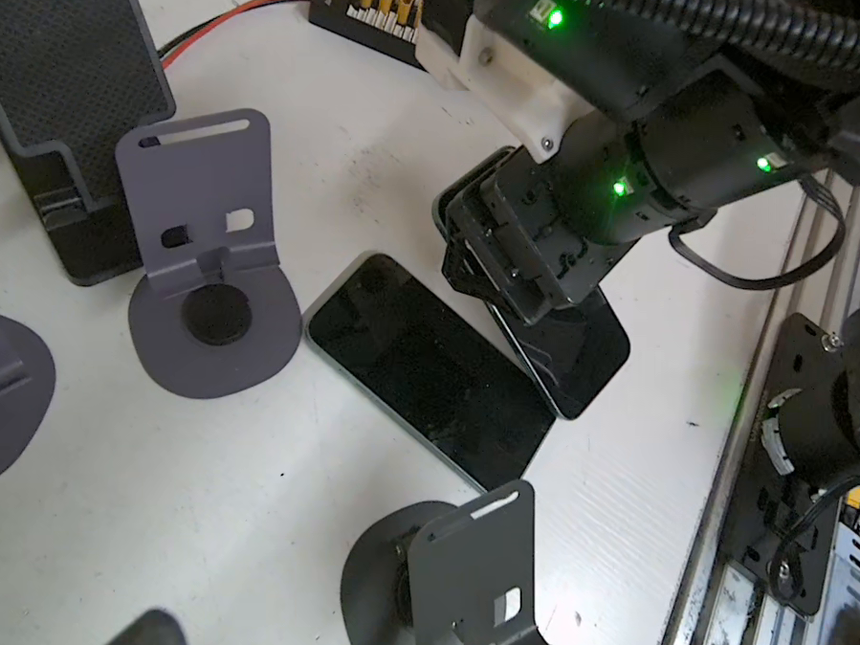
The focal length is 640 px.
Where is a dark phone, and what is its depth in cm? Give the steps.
Position in the image: (428, 364)
Opposite edges: (336, 287), (531, 459)
Size in pixels = sqrt((531 - 336)^2 + (459 - 287)^2) = 260 px
Real size ≈ 14.7 cm
Distance = focal length * real size / size in pixels = 640 * 14.7 / 260 = 36.2 cm
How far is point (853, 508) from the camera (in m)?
0.43
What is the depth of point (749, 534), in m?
0.40
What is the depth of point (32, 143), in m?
0.27
